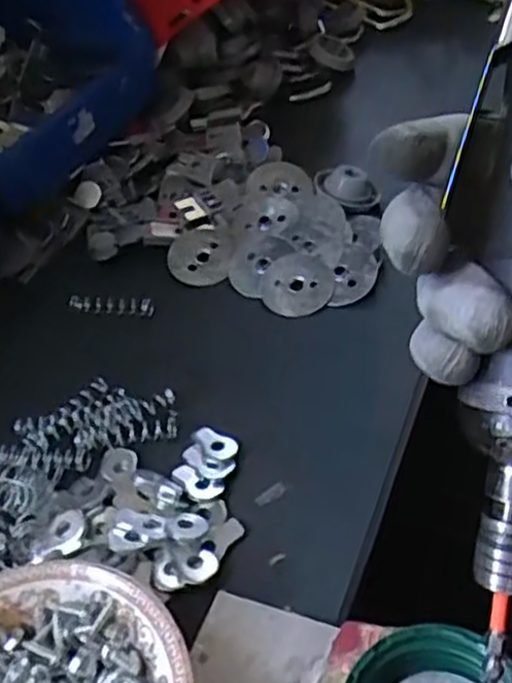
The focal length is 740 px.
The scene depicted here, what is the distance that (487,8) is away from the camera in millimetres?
720

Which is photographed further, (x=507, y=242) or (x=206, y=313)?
(x=206, y=313)

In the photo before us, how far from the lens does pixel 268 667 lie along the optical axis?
31.2 centimetres

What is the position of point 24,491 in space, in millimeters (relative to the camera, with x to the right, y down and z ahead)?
(-114, 73, 379)

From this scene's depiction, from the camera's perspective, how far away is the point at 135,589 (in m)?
0.302

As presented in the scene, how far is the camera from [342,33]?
710mm

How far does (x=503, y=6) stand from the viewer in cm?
71.9

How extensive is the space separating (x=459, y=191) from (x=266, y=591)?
0.197 metres

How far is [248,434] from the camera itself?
1.303ft

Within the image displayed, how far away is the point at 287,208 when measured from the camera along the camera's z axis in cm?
50.3

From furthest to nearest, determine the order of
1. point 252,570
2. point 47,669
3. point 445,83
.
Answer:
point 445,83 > point 252,570 > point 47,669

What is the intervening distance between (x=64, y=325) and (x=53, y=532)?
0.485 ft

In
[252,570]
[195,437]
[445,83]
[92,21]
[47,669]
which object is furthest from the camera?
[445,83]

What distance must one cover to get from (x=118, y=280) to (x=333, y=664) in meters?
0.286

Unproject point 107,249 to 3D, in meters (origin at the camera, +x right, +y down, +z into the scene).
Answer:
(-0.103, -0.064, 0.516)

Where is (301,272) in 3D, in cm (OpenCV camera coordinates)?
(2.9, -4.5, 47.0)

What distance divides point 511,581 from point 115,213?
0.393 meters

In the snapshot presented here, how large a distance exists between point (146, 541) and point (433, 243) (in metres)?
0.214

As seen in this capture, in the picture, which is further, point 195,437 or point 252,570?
point 195,437

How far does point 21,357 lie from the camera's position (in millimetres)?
459

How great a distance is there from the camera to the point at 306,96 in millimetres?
639

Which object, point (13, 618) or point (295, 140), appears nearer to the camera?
point (13, 618)

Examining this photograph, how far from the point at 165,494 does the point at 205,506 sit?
0.020 m
